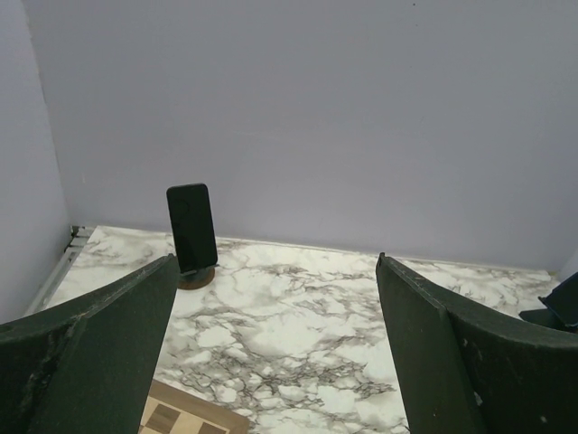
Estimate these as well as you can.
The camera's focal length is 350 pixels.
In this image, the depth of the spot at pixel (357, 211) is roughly 77.2 cm.
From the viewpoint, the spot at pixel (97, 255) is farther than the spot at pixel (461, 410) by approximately 57.7 cm.
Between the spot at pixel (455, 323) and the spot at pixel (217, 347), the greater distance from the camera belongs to the spot at pixel (217, 347).
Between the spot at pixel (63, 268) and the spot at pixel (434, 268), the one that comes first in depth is the spot at pixel (63, 268).
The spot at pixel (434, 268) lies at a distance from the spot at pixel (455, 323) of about 81.5 cm.
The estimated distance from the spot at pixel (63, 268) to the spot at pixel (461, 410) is 71.2 cm.
